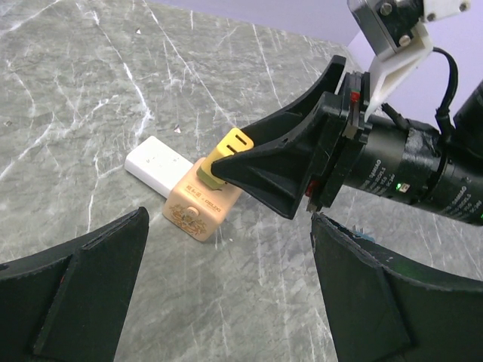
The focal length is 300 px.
Of right or left, which half of the picture contains the white adapter?
Options: right | left
Answer: left
Does a rightward nudge carry the white adapter away from the centre or toward the centre of the image?
Options: toward the centre | away from the centre
Answer: toward the centre
